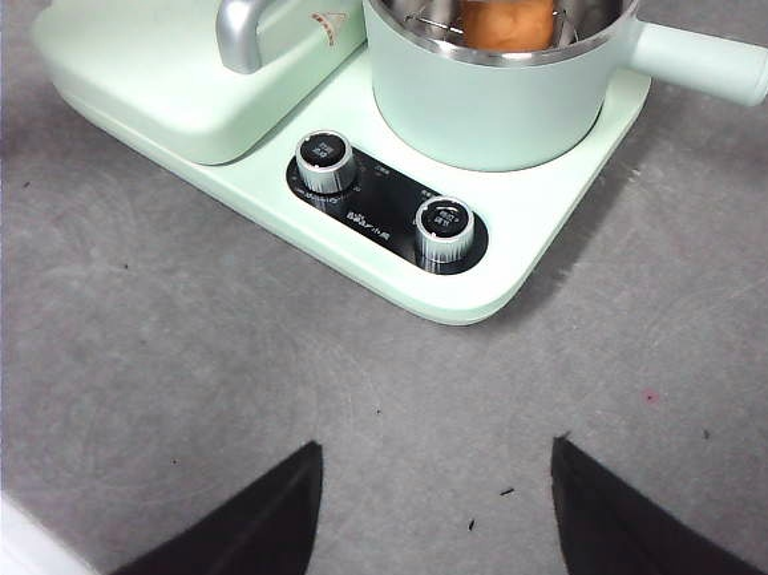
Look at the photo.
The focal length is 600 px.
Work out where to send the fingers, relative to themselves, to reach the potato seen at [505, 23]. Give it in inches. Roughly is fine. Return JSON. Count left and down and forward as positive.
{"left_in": -1, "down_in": -4, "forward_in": 10}
